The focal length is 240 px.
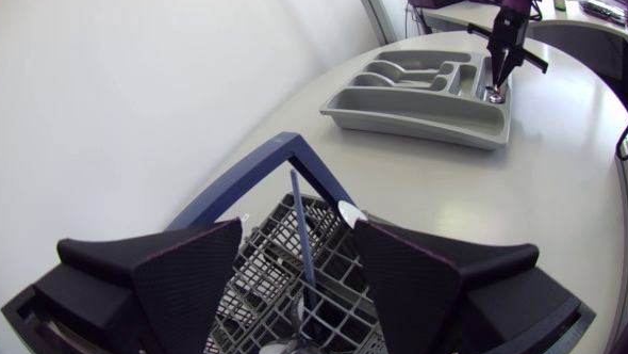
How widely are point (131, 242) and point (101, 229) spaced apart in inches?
25.75

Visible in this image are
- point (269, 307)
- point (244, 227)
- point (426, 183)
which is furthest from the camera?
point (244, 227)

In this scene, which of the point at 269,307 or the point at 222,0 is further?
the point at 222,0

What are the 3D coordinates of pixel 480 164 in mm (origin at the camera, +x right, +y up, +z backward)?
(238, 14, -285)

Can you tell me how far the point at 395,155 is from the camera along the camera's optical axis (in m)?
0.38

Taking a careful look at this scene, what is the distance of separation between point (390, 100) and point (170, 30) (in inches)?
23.13

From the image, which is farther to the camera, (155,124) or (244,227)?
(155,124)

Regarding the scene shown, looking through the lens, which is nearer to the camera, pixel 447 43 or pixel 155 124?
pixel 155 124

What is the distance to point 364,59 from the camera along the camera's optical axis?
739 mm

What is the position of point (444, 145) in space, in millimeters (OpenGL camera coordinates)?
(208, 47, -342)

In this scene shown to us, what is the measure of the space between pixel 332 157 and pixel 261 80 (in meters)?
0.43

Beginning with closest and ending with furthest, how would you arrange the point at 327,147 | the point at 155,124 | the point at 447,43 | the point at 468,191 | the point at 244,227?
the point at 468,191
the point at 244,227
the point at 327,147
the point at 155,124
the point at 447,43

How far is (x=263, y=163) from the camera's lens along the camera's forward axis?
4.70 inches

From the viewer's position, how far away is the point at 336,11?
2.862 feet

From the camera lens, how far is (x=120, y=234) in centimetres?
48.9

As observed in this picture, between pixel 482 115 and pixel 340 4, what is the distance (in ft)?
2.91

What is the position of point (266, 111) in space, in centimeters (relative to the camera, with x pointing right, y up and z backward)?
(-15.3, 21.2, -75.4)

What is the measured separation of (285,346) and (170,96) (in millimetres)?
634

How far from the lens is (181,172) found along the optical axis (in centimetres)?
59.6

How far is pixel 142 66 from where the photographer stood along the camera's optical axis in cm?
45.4

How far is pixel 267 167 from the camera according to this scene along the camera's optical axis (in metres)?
0.12

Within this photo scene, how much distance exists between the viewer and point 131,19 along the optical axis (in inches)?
15.28

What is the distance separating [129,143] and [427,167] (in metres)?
0.66
